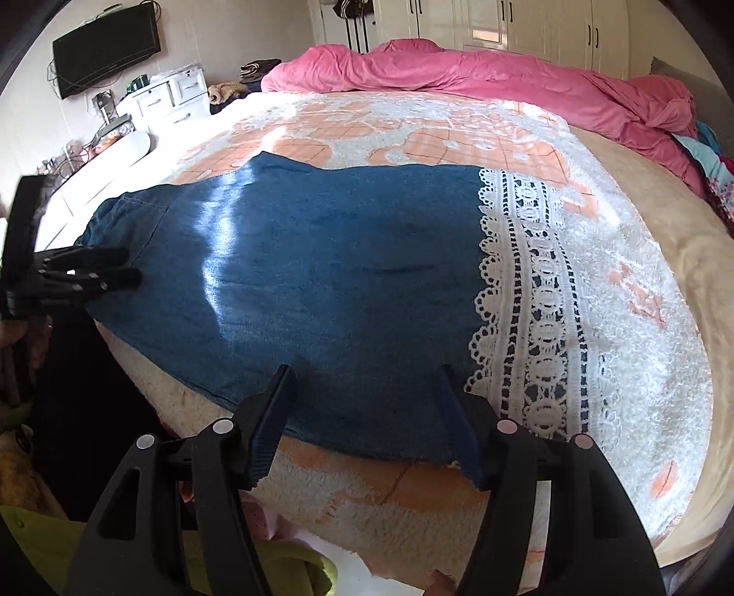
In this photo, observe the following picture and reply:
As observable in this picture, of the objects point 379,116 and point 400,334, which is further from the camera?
point 379,116

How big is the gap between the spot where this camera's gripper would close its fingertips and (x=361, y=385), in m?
0.014

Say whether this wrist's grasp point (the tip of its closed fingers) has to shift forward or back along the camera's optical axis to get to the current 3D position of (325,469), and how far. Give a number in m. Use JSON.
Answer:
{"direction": "back", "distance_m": 0.022}

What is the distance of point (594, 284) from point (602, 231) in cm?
8.8

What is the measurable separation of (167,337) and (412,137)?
35.3 centimetres

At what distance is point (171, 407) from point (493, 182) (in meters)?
0.269

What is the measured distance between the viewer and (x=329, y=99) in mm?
592

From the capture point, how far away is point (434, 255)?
14.7 centimetres

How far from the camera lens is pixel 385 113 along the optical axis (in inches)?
16.55

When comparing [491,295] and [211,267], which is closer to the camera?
[491,295]

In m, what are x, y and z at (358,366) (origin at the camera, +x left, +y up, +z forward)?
(0.002, -0.028, 0.119)

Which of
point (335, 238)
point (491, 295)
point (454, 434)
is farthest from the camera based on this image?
point (335, 238)

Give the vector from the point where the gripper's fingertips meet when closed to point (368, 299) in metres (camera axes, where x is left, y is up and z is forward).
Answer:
(-0.001, 0.037, 0.008)

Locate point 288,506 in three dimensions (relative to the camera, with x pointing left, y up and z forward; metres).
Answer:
(0.036, -0.096, 0.103)

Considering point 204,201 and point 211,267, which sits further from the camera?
point 204,201

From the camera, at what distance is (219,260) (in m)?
0.179

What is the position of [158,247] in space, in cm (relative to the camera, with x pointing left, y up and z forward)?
(19.5, 5.1, 21.2)

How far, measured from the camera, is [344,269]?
0.496 feet

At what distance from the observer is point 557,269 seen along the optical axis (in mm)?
124

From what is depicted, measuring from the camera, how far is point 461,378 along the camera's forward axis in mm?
107

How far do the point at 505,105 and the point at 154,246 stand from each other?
69.2 centimetres

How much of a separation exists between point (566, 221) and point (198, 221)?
0.326 metres

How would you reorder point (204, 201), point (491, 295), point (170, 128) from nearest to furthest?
1. point (491, 295)
2. point (204, 201)
3. point (170, 128)

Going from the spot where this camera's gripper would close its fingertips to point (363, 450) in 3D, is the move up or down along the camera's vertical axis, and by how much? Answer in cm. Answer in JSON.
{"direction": "down", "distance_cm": 2.5}

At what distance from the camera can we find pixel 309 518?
3.88 inches

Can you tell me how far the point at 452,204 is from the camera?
0.174 m

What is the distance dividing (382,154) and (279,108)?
51.1 cm
